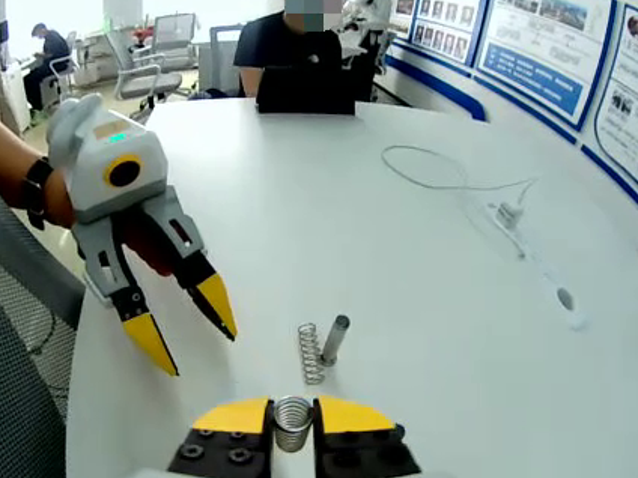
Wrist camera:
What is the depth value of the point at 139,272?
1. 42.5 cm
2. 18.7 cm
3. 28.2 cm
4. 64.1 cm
3. 28.2 cm

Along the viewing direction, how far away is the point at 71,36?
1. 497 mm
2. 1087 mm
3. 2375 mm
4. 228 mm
3. 2375 mm

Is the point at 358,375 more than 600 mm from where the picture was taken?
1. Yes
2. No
2. No

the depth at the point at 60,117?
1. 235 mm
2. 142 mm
2. 142 mm

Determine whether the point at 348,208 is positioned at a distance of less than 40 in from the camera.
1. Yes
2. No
1. Yes

